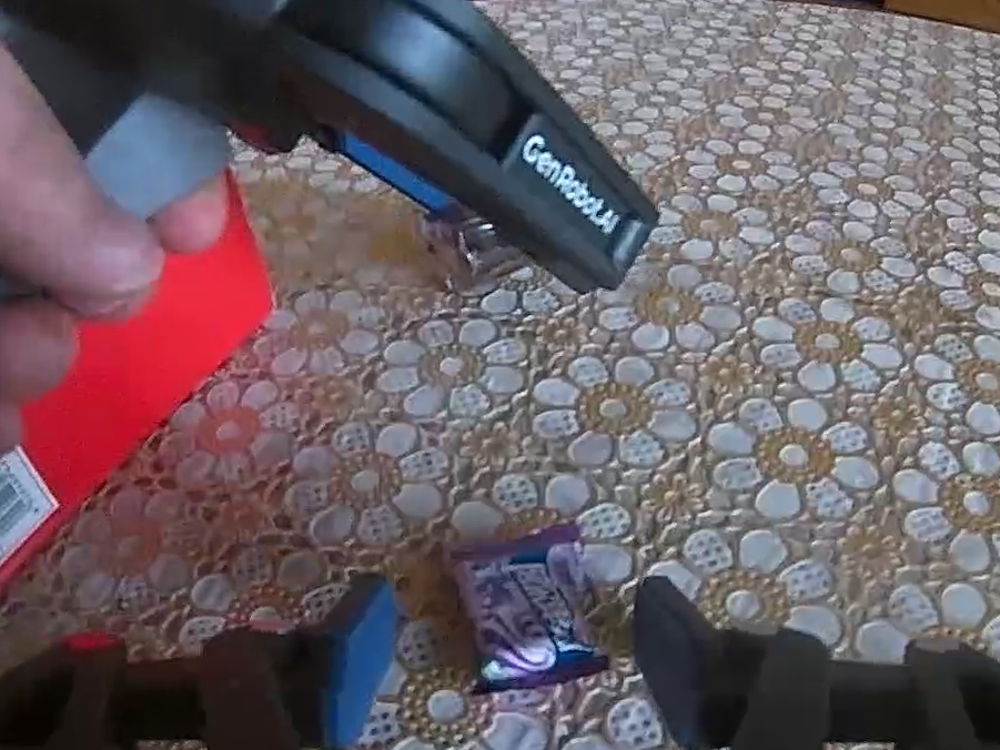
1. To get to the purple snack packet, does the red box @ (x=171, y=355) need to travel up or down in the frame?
down
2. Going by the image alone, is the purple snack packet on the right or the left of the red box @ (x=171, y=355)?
right
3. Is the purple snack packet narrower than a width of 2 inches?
yes
